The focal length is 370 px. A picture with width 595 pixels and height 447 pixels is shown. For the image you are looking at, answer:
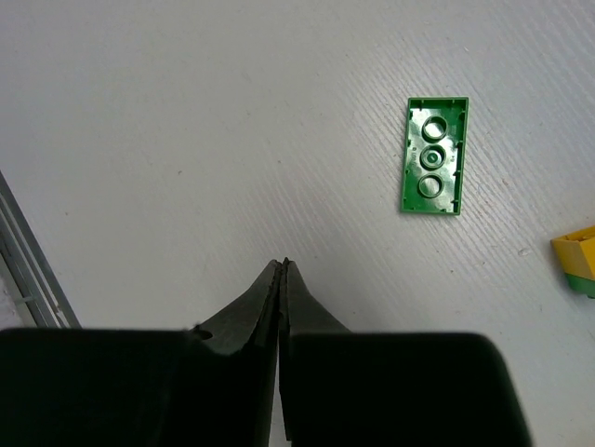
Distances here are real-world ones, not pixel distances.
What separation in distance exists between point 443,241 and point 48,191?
0.955 ft

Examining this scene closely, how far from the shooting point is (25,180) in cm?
28.8

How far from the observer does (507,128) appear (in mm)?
201

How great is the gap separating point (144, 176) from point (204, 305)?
0.102 m

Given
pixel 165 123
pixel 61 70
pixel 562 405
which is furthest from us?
pixel 61 70

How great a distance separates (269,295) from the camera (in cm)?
10.5

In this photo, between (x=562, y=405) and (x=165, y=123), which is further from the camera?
(x=165, y=123)

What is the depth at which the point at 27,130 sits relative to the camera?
0.286m

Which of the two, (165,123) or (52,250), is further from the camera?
(52,250)

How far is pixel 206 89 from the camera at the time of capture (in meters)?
0.246

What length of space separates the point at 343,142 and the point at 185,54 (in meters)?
0.128

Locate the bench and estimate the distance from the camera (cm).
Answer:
(139, 140), 26.0 cm

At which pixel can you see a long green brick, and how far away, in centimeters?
[434,156], 20.6 centimeters

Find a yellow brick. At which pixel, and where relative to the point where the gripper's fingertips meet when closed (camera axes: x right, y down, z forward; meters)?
[576, 251], offset (0.140, -0.006, 0.023)

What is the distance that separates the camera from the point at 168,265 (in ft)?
0.840

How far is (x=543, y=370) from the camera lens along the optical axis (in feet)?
0.651

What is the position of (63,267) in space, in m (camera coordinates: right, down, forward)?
(-0.182, 0.030, 0.280)

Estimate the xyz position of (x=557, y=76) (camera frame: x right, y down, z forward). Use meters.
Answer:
(0.140, -0.082, 0.195)

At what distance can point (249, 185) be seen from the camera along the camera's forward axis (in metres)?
0.240

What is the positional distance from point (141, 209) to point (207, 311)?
88 mm
